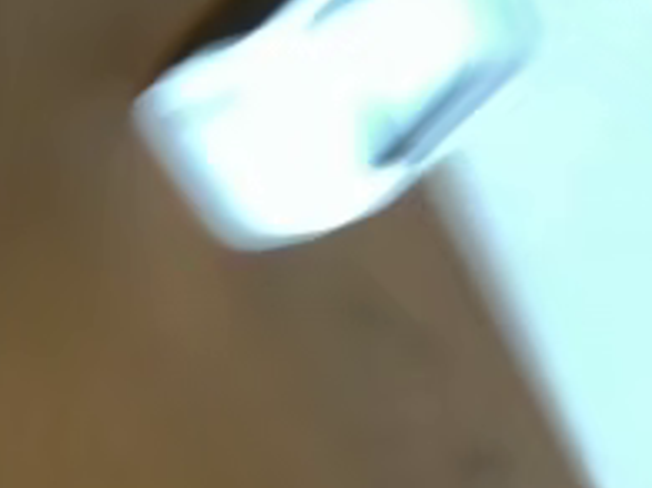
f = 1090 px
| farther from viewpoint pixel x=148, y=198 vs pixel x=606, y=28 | pixel x=606, y=28 |
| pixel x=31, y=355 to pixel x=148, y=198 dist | 7.5 cm |
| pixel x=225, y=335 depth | 42.9 cm |
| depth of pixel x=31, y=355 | 35.7 cm |
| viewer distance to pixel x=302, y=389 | 46.6 cm |
